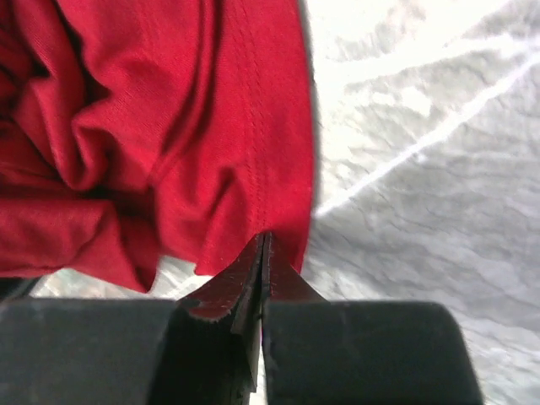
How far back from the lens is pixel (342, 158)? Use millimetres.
Roughly 118 mm

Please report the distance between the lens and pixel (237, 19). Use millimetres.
Roughly 106 mm

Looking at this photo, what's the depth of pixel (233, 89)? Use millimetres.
Roughly 119 mm

